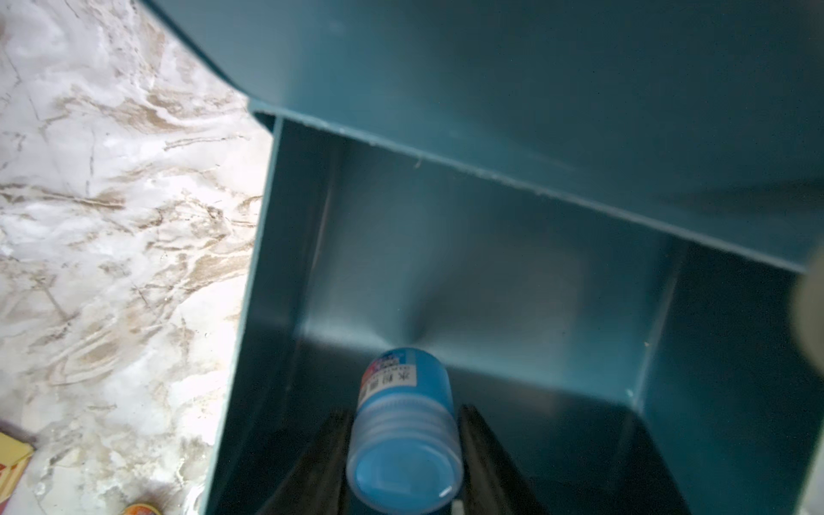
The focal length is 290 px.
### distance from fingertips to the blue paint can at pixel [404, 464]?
22 mm.

